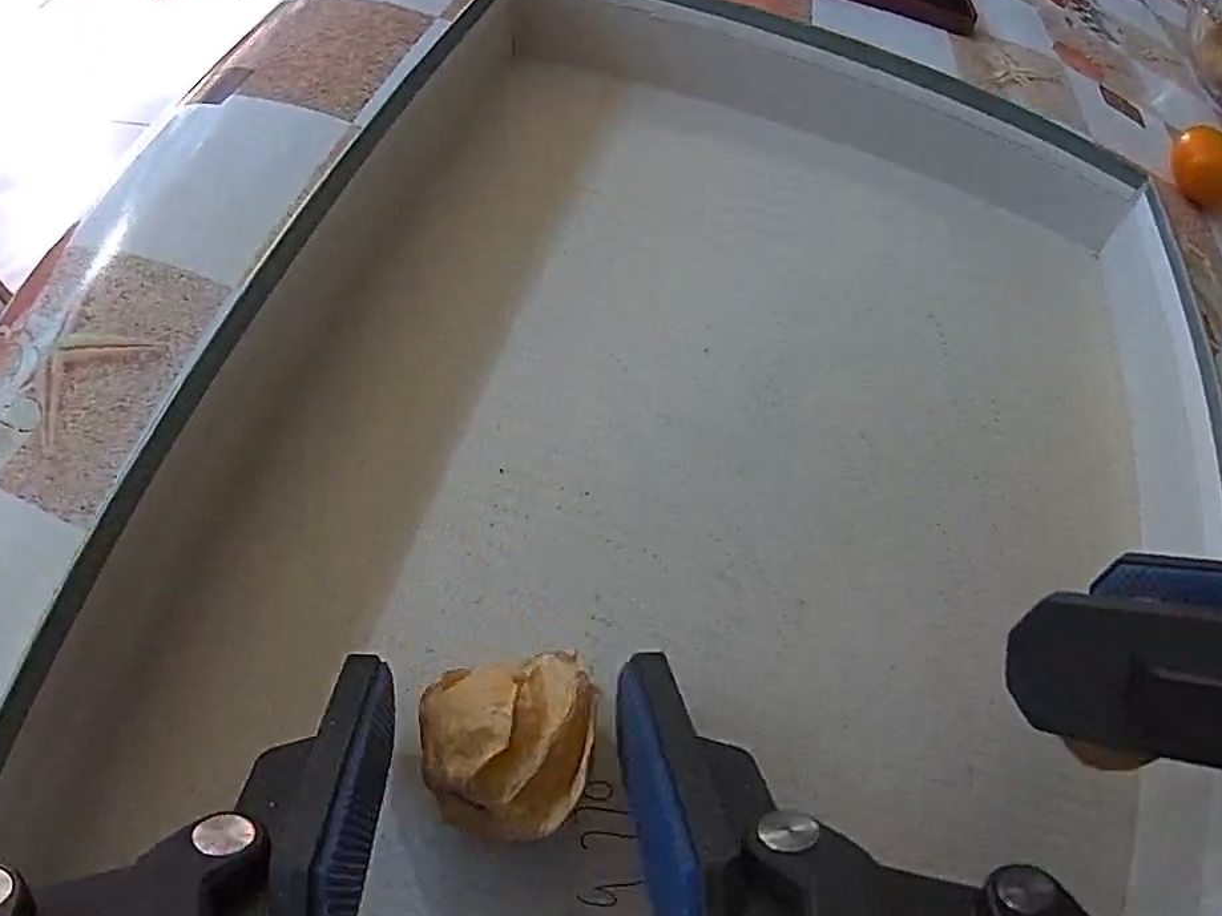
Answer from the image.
Relative position in the image: is the papery husked fruit seen at (512, 745) right or left of the large white tray seen at (789, 313)?
Left.

In this photo, which way must the papery husked fruit seen at (512, 745) travel vertically to reach the large white tray seen at (789, 313): up or down?
Up.

Is the papery husked fruit seen at (512, 745) broader than 4.6 centimetres?
No.

